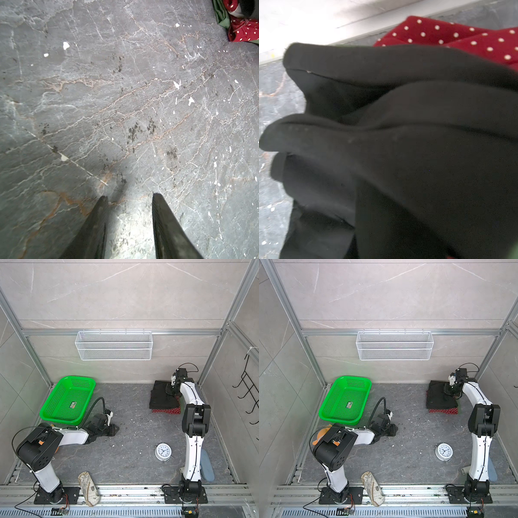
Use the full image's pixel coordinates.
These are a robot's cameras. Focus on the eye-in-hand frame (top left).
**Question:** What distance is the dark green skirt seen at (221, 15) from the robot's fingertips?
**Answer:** Approx. 277 millimetres.

